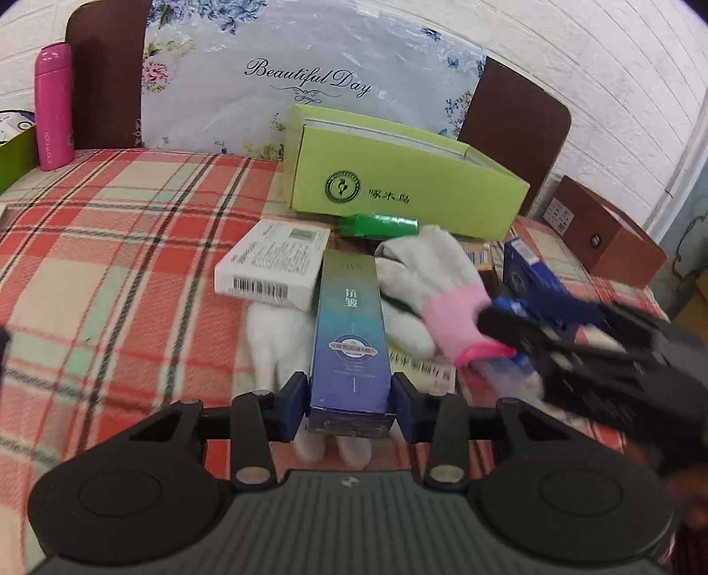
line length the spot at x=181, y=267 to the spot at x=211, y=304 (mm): 50
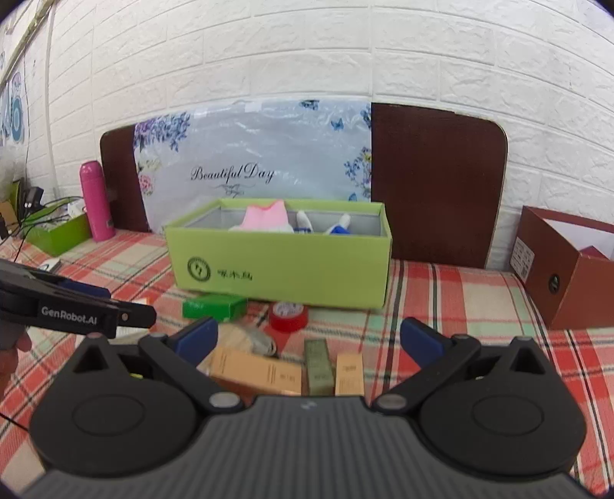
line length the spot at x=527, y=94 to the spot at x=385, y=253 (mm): 363
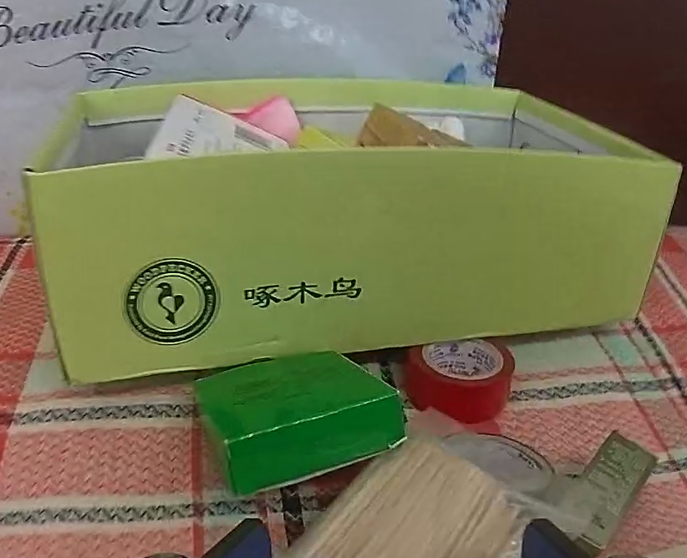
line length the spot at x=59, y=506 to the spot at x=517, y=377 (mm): 206
